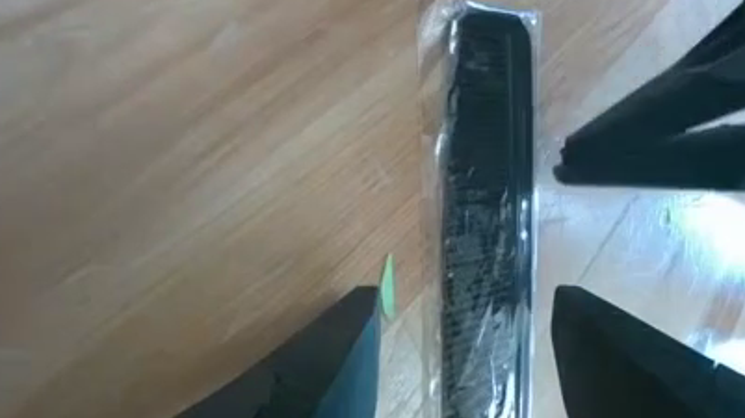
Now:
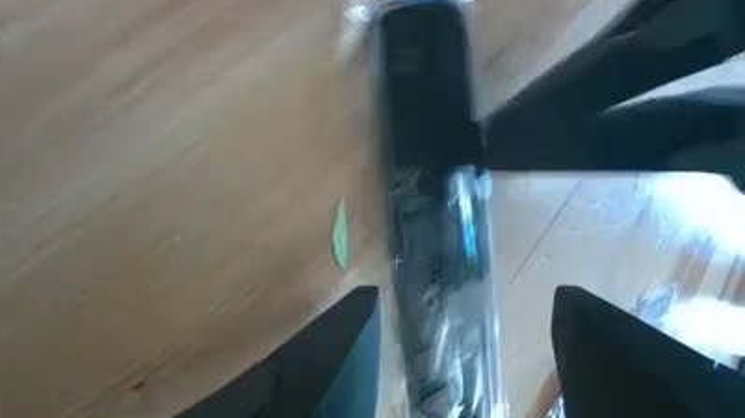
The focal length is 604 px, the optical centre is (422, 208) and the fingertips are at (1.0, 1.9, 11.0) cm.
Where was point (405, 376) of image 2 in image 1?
out of view
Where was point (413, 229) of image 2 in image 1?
[461, 272]
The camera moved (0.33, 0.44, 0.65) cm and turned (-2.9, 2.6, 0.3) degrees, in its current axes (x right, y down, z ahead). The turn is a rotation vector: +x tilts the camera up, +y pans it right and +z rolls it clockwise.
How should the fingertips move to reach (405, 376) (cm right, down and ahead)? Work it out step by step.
Same point in image 1: out of view, so can't triangulate
Depth by eye ≈ 13.1 cm
Right of the camera = (x − centre x) × depth ÷ focal length = (405 − 422) × 13.1 ÷ 604 = -0.4 cm
Down from the camera = (y − centre y) × depth ÷ focal length = (376 − 208) × 13.1 ÷ 604 = 3.6 cm
From the fingertips = (right, down, depth) − fingertips = (-0.4, 3.6, 13.1) − (1.0, 1.9, 11.0) = (-1.4, 1.7, 2.1) cm
Between the fingers? no
